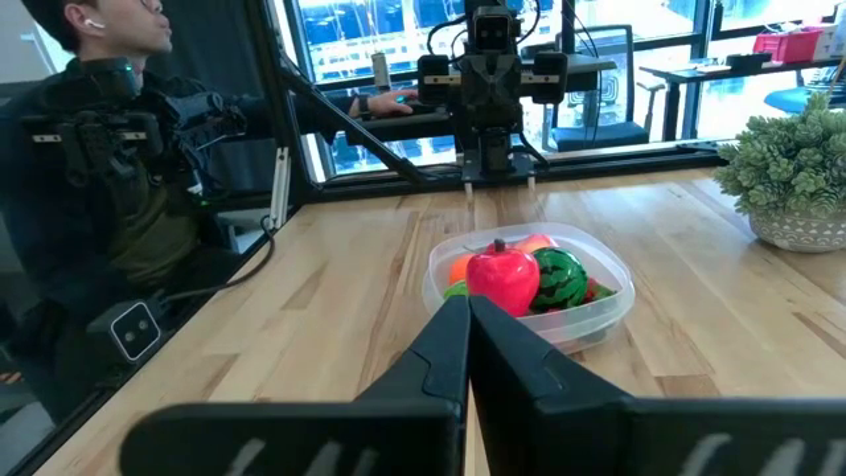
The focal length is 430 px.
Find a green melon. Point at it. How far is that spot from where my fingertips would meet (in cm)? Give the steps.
Where the fingertips would meet: pixel (473, 314), depth ≈ 10.9 cm
Green melon: pixel (562, 290), depth ≈ 34.5 cm
Forward = object depth - fingertip depth = 34.5 - 10.9 = 23.6 cm
Right of the fingertips ≈ 9.4 cm
Down from the fingertips ≈ 2.1 cm
Distance = √(forward² + right² + down²) = √(23.6² + 9.4² + 2.1²) = 25.5 cm
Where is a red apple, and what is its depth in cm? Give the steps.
Pixel: (504, 270)
Edges: (471, 260), (536, 293)
Size in pixels = √((536 - 471)² + (293 - 260)²) = 73 px
Physical size ≈ 5.6 cm
Depth = focal length · physical size / size in pixels = 430 · 5.6 / 73 = 33.0 cm
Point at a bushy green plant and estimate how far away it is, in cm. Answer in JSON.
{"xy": [783, 176], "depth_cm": 39.9}
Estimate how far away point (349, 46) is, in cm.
341.5
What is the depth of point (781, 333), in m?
0.341
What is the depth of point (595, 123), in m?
2.837
